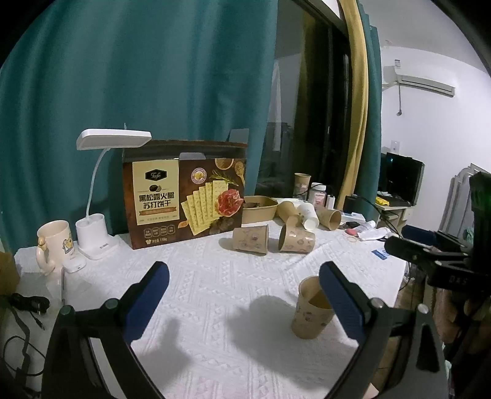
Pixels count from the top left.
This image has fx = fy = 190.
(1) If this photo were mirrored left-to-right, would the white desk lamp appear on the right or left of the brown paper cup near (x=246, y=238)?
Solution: right
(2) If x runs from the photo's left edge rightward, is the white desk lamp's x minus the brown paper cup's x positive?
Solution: no
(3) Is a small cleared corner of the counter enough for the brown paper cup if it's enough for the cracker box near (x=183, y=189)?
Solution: yes
